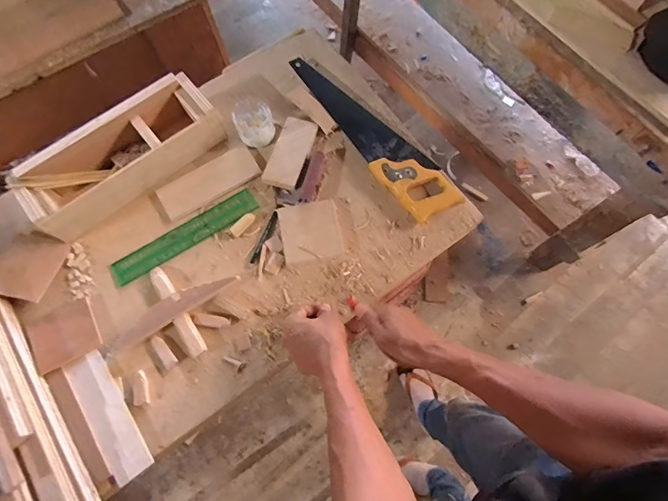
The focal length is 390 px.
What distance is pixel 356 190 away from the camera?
0.67 meters

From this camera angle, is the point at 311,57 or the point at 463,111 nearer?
the point at 311,57

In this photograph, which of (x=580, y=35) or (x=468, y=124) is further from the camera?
(x=468, y=124)

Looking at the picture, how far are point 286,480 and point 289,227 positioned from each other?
3.070 ft

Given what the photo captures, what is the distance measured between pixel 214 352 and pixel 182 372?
0.05 metres

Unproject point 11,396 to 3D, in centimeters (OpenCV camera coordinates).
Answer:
(-41.9, 19.0, 51.4)

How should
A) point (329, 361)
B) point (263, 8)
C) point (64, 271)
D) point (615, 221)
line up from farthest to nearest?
point (263, 8) > point (615, 221) > point (64, 271) > point (329, 361)

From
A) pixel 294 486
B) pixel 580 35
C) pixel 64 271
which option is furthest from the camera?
pixel 294 486

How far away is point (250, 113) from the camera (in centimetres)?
69.8

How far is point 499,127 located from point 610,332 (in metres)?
0.93

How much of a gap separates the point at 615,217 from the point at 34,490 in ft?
4.45

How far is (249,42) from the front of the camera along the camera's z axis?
1917 mm

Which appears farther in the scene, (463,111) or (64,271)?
(463,111)

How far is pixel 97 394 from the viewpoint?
0.55 meters

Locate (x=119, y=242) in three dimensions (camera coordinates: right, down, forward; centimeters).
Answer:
(-35.0, -1.3, 64.1)

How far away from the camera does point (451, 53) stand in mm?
1798

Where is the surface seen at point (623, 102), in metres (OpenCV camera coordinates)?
(0.627, -0.320, 0.817)

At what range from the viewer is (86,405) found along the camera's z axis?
0.55 meters

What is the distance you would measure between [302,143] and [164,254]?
0.30 meters

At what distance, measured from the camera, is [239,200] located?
66.2 centimetres

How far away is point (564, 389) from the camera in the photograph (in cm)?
37.4

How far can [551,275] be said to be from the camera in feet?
4.64

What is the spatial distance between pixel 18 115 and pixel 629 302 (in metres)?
1.92
